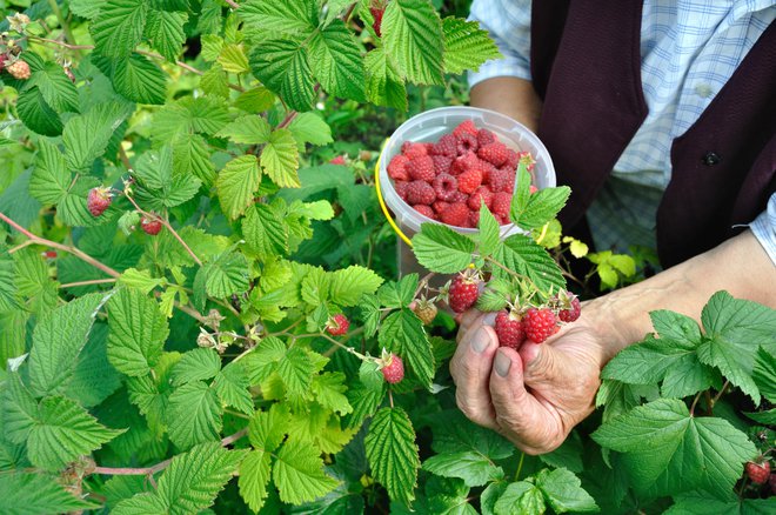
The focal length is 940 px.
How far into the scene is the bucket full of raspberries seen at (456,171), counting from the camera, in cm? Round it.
The bucket full of raspberries seen at (456,171) sits about 74 centimeters away.
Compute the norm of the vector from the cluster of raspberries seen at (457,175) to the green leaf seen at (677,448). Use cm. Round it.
The distance is about 27 centimeters.
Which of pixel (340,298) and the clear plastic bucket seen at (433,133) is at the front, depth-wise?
Pixel (340,298) sits closer.
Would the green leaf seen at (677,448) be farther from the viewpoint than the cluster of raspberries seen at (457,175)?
Nope
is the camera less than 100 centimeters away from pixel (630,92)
Yep
